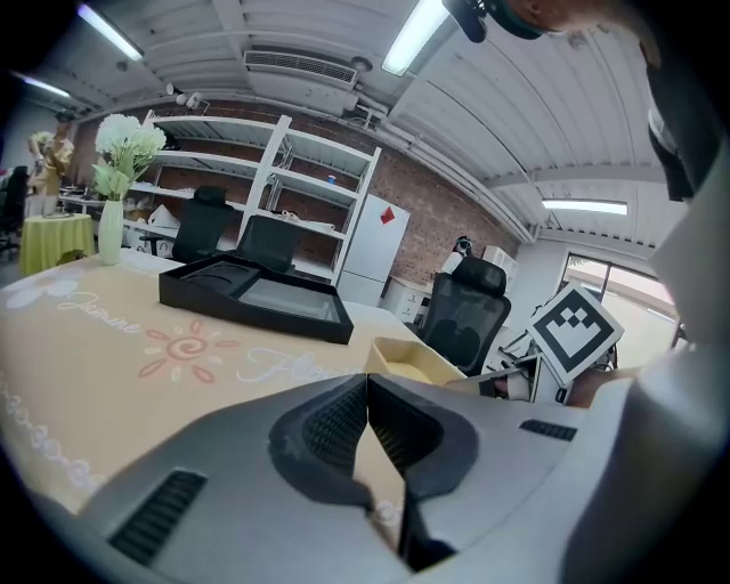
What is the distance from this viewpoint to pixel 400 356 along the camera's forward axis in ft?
0.815

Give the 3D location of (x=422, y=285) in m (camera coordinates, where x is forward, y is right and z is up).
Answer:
(2.688, 0.938, 0.100)

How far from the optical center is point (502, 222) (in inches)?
108.75

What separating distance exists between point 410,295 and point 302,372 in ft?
6.587

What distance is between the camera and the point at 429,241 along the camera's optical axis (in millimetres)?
2517

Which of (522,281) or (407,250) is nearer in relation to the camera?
(407,250)

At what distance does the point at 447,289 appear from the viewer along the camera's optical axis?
39.20 inches

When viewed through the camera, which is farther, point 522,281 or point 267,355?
point 522,281

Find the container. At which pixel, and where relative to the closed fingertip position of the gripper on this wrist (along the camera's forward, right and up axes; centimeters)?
(415,358), offset (14.2, 7.2, -5.1)

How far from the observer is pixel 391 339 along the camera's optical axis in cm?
23.4

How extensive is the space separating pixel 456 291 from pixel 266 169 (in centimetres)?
183.8

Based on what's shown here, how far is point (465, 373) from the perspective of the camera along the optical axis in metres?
0.906

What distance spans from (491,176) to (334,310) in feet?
10.826

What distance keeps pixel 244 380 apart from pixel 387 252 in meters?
1.766

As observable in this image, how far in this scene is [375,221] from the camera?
1.664 meters

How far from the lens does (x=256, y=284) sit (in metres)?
0.346

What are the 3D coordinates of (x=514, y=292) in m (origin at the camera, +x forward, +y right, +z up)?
(3.060, 3.289, -0.014)

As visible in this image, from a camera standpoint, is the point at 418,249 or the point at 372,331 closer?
the point at 372,331
